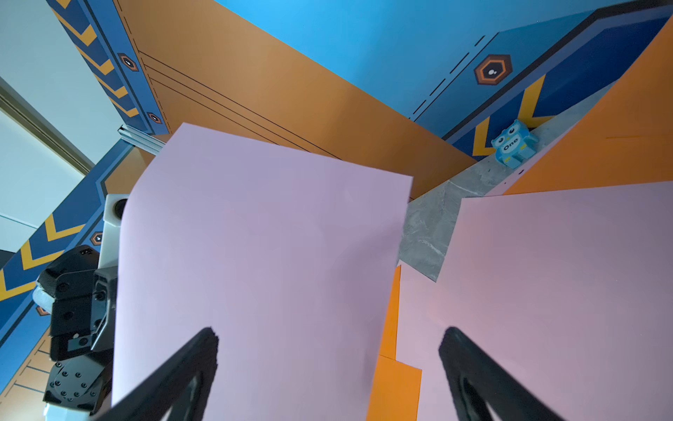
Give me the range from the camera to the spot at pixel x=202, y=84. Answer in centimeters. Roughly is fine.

56 cm

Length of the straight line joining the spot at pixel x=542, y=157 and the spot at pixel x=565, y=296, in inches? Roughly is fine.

7 in

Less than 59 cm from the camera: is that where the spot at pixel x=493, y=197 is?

yes

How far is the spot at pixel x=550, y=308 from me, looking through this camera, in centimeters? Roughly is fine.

26 cm

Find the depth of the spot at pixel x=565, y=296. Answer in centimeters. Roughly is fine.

25 cm

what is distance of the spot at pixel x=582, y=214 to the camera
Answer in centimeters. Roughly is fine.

27 cm

